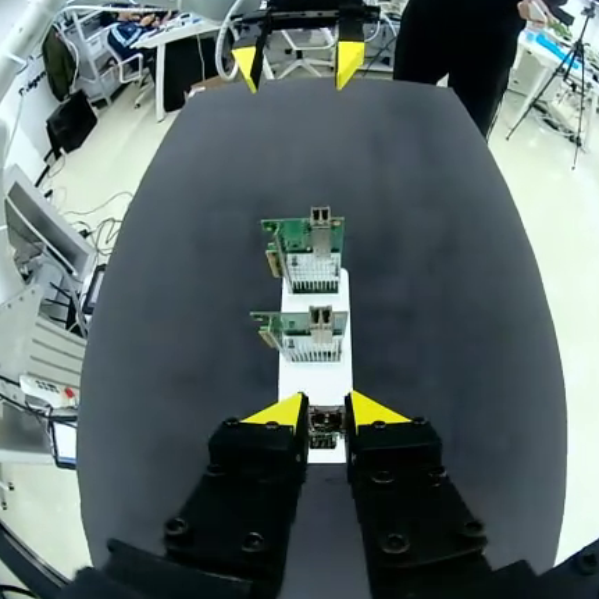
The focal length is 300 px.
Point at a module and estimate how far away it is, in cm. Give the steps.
Pixel: (305, 250)
Endpoints: (267, 250), (342, 250)
Apparent size = 342 - 267 = 75 px
True size ≈ 6.6 cm
Distance = focal length * true size / apparent size = 300 * 6.6 / 75 = 26.4 cm
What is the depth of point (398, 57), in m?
0.870
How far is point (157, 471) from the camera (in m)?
0.255
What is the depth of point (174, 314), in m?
0.340
